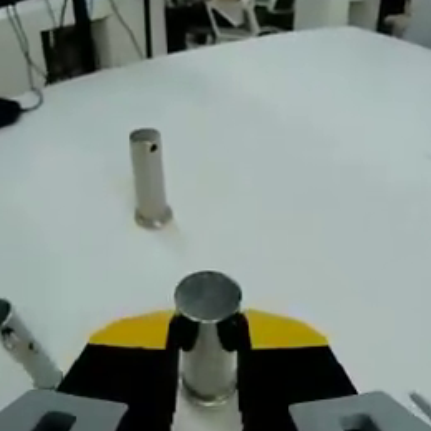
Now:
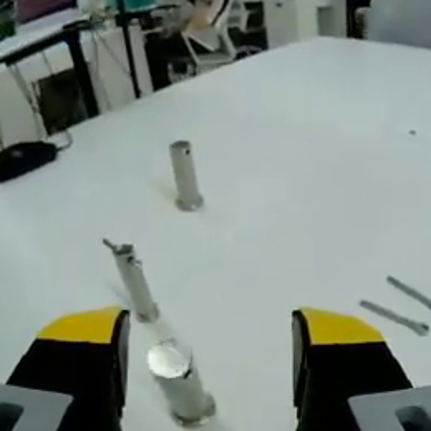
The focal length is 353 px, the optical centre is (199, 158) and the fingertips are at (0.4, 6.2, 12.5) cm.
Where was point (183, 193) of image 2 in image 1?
[143, 203]
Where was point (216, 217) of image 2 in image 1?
[182, 241]
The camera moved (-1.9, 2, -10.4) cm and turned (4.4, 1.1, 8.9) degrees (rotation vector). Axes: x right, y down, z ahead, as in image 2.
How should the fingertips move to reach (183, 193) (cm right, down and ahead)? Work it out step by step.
Same point in image 1: (143, 203)
Lens distortion: small
Without the rotation = (143, 203) rotated by (-4.4, -1.1, -8.9) degrees = (145, 240)
Disparity in y = 240 - 193 = 47 px
Pixels from centre = 240 - 158 = 82 px
Depth = (focal length × move down - pixels from centre × move ahead) / disparity = (353 × 2 - 82 × (-10.4)) / 47 = (706 - (-852.8)) / 47 = 1558.8 / 47 = 33.2 cm
Right of the camera = (x - centre x) × depth / focal length = (183 - 199) × 33.2 / 353 = -1.5 cm
Down from the camera = (y - centre y) × depth / focal length = (193 - 158) × 33.2 / 353 = 3.3 cm
Offset = (right, down, depth) - fingertips = (-1.5, 3.3, 33.2) - (0.4, 6.2, 12.5) = (-1.9, -2.9, 20.7) cm
Between the fingers? no
